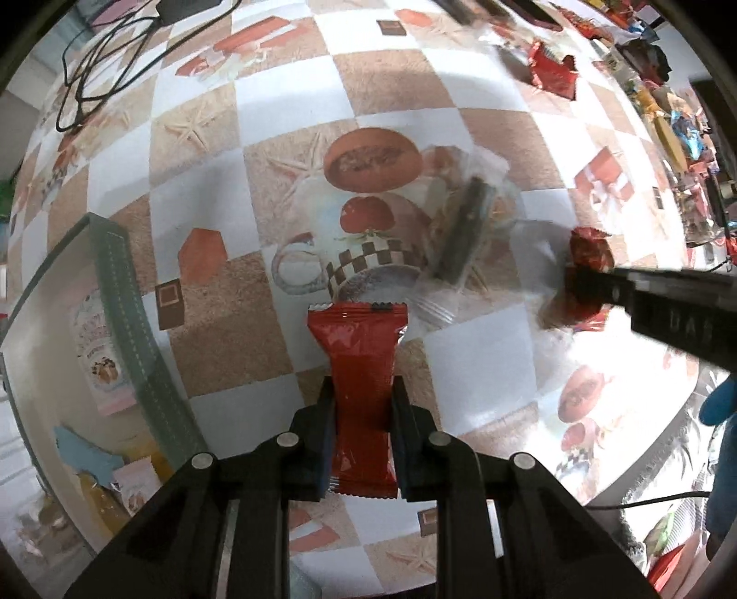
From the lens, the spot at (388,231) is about 13.6 cm away.
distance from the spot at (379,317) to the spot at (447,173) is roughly 9.3 cm
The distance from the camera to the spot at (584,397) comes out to 14.9 cm.
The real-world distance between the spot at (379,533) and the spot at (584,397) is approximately 16.8 cm.
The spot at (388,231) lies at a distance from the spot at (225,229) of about 8.4 cm.
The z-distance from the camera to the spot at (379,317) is 10.8 cm.
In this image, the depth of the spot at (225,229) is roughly 13.0 cm.
